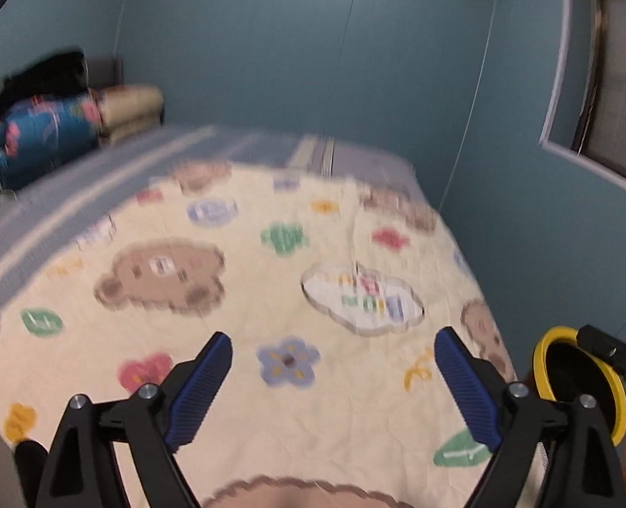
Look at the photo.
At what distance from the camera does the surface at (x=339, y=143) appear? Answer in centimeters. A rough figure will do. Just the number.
158
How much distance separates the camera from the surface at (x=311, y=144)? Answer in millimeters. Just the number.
1458
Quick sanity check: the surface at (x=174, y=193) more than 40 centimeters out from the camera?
Yes.
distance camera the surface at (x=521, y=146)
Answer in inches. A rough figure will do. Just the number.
34
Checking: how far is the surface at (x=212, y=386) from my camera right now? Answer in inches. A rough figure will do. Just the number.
3
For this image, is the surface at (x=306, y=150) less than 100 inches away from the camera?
Yes.
